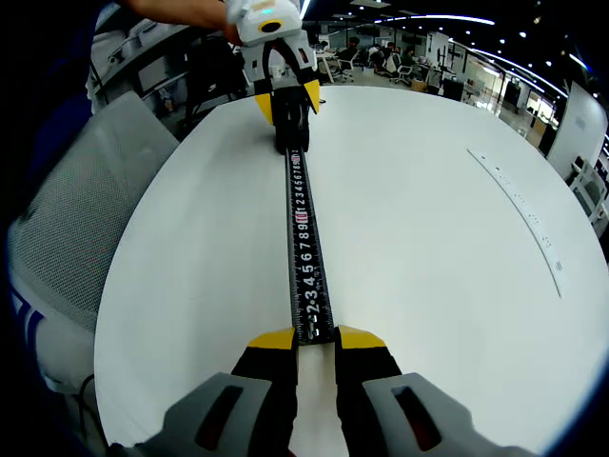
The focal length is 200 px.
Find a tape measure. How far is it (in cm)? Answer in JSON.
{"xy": [311, 311], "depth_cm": 11.7}
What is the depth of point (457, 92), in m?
2.961
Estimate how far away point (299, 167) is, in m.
0.220
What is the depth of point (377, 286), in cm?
14.5
